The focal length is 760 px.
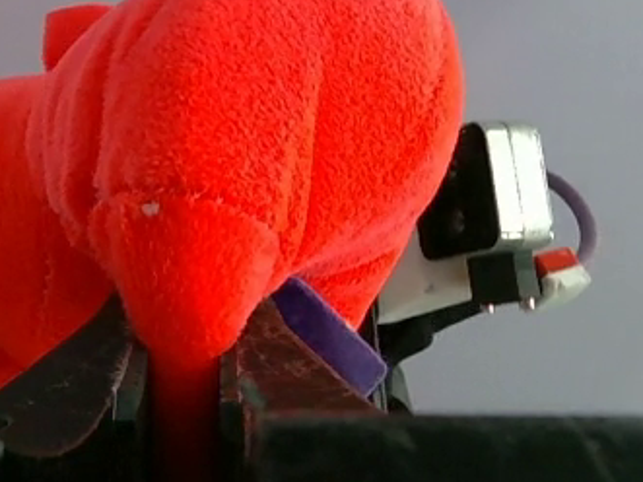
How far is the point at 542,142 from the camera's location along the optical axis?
754mm

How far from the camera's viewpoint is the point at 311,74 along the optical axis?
0.371ft

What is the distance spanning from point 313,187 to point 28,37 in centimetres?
71.0

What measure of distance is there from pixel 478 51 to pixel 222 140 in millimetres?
680

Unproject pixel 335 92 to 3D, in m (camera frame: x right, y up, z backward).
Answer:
(0.002, 0.023, -0.115)

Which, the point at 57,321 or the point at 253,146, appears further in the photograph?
the point at 57,321

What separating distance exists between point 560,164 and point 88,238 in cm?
69.8

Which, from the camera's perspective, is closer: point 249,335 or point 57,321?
point 249,335

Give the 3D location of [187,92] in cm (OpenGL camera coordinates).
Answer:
(-1.9, 2.1, -10.4)

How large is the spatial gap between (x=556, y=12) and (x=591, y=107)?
0.096m

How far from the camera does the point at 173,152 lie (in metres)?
0.101

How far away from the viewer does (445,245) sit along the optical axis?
0.897ft

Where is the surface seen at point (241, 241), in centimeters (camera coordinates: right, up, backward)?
(-1.1, 0.0, -10.1)

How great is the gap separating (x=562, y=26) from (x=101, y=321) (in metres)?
0.716

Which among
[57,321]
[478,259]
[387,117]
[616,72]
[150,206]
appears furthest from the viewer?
[616,72]

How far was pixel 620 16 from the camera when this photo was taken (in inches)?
29.17

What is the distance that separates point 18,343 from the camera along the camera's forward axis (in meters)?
0.154

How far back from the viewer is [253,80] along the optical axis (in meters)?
0.107

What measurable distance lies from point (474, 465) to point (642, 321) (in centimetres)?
80.3

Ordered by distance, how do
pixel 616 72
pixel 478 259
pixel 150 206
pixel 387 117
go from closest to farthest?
pixel 150 206 → pixel 387 117 → pixel 478 259 → pixel 616 72

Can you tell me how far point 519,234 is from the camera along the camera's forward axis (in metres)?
0.248

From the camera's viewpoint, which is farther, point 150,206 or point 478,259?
point 478,259

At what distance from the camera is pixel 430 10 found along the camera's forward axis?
0.126 m
